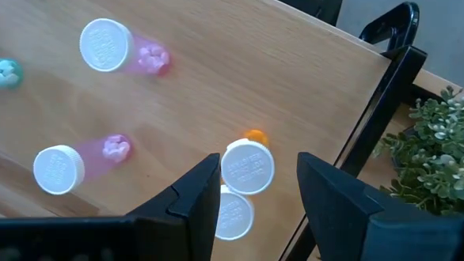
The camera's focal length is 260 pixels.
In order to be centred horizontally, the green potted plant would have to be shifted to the left.
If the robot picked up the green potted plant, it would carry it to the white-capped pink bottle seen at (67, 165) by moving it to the left in the frame.
